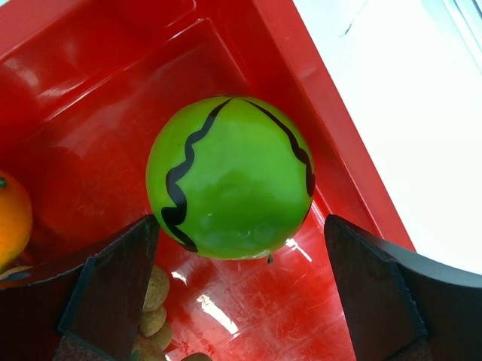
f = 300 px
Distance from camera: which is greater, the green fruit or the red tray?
red tray
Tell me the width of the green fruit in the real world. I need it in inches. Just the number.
2.9
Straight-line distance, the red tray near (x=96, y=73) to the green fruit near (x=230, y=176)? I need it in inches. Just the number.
4.2
